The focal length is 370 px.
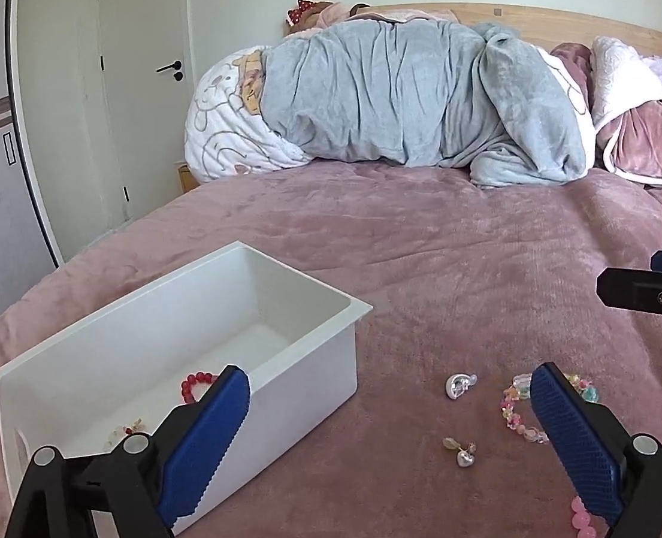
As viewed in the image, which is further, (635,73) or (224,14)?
(224,14)

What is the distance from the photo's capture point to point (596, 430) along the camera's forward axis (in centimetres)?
6.2

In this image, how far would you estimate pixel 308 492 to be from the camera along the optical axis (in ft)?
0.727

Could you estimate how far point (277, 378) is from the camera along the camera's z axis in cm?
21.4

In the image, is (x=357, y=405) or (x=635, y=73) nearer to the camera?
(x=357, y=405)

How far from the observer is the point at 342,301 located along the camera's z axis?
282 millimetres

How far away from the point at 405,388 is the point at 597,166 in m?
0.801

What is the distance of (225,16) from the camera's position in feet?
4.741

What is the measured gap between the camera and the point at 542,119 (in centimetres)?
60.8

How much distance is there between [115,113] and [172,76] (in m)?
0.616

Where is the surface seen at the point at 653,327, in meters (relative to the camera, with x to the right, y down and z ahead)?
(0.324, 0.062, 0.265)

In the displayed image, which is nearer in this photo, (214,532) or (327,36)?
(214,532)

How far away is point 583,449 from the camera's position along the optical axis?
2.51 inches

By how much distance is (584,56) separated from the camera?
28.57 inches

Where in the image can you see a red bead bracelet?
(196, 384)

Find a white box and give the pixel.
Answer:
[323, 316]

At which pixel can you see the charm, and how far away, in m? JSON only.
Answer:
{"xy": [459, 384], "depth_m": 0.284}

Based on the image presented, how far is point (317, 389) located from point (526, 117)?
0.666m

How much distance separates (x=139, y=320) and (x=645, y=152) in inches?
41.18

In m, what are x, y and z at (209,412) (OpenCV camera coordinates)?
(-0.032, 0.036, 0.085)
